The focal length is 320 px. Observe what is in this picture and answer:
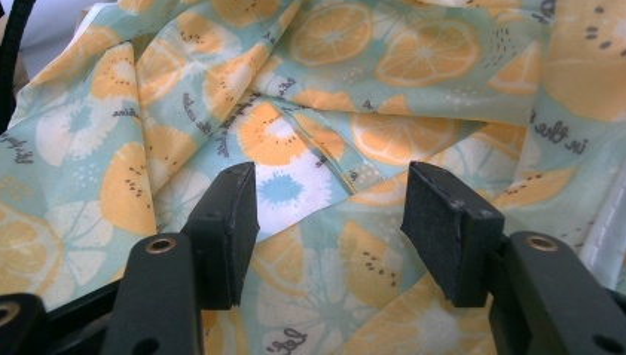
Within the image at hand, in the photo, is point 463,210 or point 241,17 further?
point 241,17

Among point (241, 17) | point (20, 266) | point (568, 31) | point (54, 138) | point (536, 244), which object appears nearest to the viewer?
point (536, 244)

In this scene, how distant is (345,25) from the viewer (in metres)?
0.183

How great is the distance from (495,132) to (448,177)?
0.051 metres

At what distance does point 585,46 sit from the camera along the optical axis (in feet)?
0.277

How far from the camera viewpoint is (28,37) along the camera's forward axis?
27.8 centimetres

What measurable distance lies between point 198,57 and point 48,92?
0.085m

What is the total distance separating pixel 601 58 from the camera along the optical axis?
83 millimetres

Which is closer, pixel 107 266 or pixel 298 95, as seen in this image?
pixel 107 266

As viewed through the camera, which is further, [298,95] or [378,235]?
[298,95]

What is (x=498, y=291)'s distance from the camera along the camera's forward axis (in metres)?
0.069

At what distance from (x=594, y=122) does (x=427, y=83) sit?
0.063 meters

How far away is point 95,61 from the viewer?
17.8 cm

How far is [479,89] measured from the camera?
0.125 metres

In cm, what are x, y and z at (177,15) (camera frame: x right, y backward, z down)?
(-7.9, -18.8, -9.5)

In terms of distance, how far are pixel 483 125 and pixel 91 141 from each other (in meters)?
0.168

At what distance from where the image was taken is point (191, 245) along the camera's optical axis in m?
0.068

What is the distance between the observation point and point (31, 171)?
0.139 metres

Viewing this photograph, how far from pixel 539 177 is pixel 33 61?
34.8cm

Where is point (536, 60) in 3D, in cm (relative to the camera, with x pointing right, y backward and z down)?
(8.0, -11.4, -4.2)

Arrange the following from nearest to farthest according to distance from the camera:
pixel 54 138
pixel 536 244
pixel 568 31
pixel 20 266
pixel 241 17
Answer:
1. pixel 536 244
2. pixel 568 31
3. pixel 20 266
4. pixel 54 138
5. pixel 241 17

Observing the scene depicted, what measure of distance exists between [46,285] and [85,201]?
33 millimetres

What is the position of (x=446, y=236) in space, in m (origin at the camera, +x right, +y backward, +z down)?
(0.032, -0.077, 0.014)
